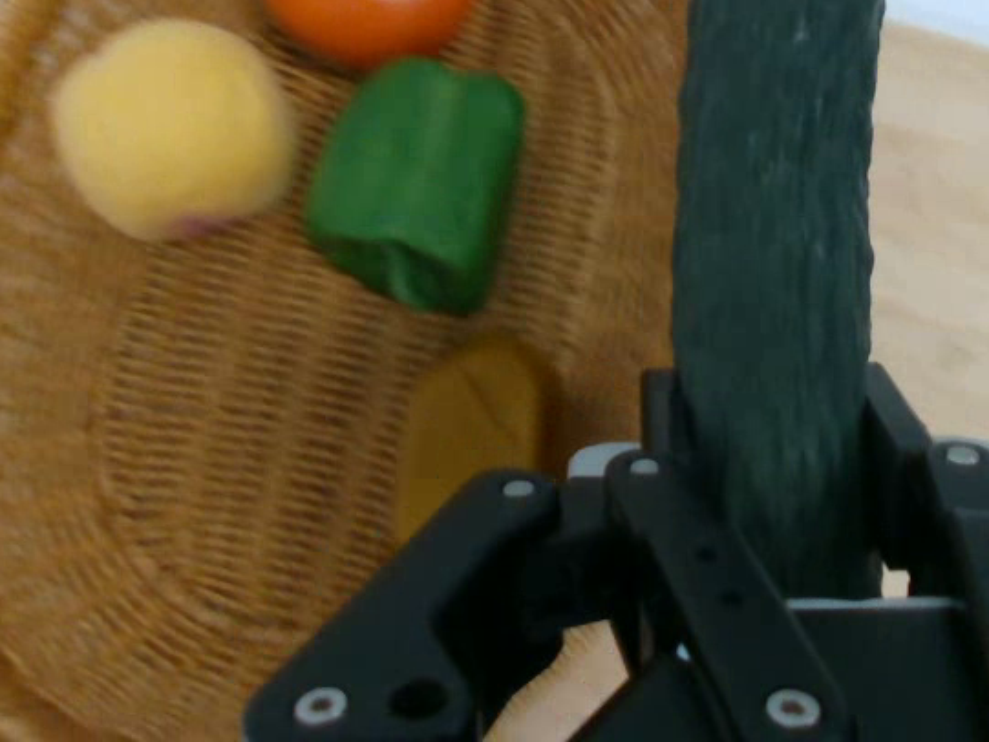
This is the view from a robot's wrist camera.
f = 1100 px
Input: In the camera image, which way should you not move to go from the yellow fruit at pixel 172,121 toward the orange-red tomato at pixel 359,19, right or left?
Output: left
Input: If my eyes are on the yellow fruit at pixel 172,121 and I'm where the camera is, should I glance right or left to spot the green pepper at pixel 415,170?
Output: right
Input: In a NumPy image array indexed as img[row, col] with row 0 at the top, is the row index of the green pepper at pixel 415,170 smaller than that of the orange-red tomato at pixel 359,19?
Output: no
